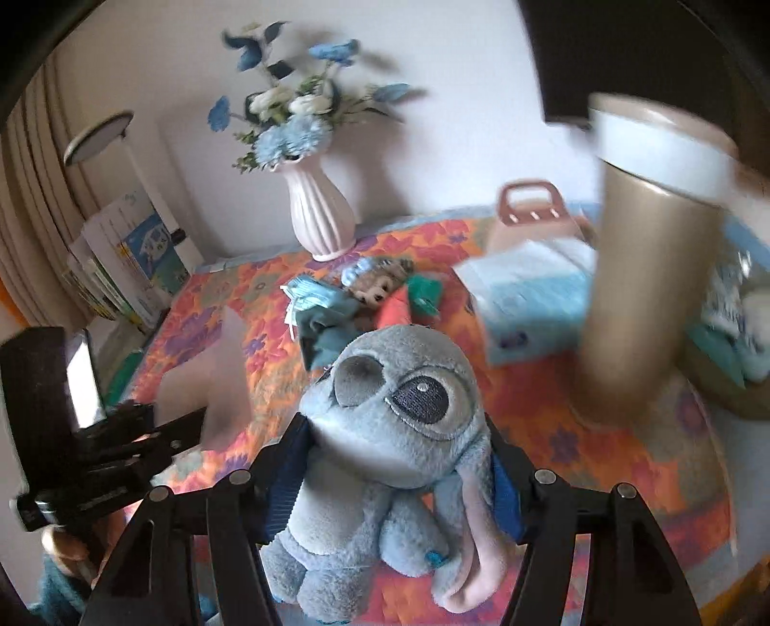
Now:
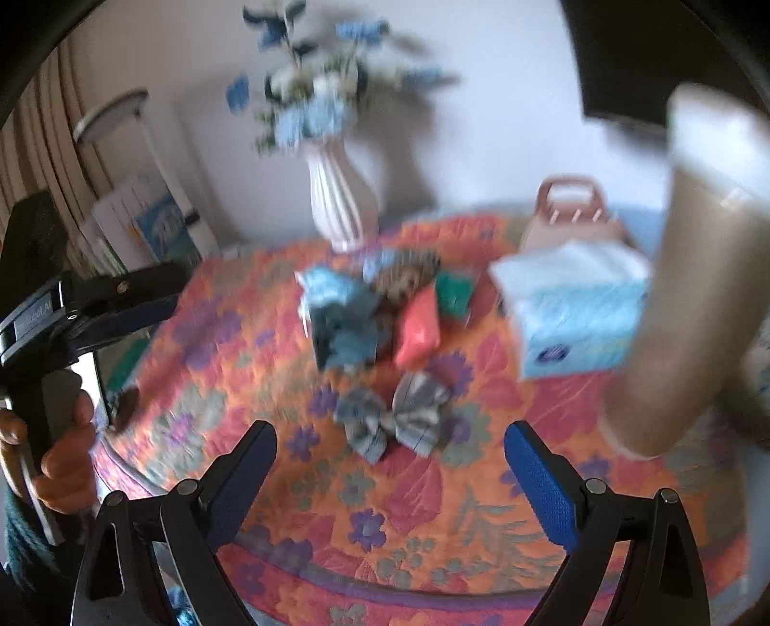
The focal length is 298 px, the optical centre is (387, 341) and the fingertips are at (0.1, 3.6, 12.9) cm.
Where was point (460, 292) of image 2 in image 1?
[431, 292]
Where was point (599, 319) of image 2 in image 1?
[555, 307]
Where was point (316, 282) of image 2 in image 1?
[299, 291]
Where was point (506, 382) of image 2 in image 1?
[476, 369]
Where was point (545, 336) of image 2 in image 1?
[507, 326]
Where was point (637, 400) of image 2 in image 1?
[594, 378]
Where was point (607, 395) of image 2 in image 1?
[568, 374]
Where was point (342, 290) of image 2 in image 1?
[324, 297]
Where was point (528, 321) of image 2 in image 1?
[490, 314]
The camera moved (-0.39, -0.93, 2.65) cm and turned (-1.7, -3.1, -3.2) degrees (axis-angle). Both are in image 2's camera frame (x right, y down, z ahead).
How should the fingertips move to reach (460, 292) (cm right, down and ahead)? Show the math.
In image 1: (431, 292)
Lens distortion: too large to triangulate
Depth by eye ≈ 25.1 cm
Right of the camera ≈ 6.3 cm
Down from the camera ≈ -4.2 cm
From the fingertips = (right, down, depth) - fingertips = (6.3, -4.2, 25.1) - (0.1, 3.6, 12.9) = (6.2, -7.8, 12.2) cm
Between the fingers? no
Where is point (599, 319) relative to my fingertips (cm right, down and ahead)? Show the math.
In image 1: (555, 307)
Lens distortion: too large to triangulate
Depth by eye ≈ 15.3 cm
Right of the camera ≈ 13.4 cm
Down from the camera ≈ -1.4 cm
From the fingertips = (right, down, depth) - fingertips = (13.4, -1.4, 15.3) - (0.1, 3.6, 12.9) = (13.3, -5.0, 2.4) cm
Between the fingers? no
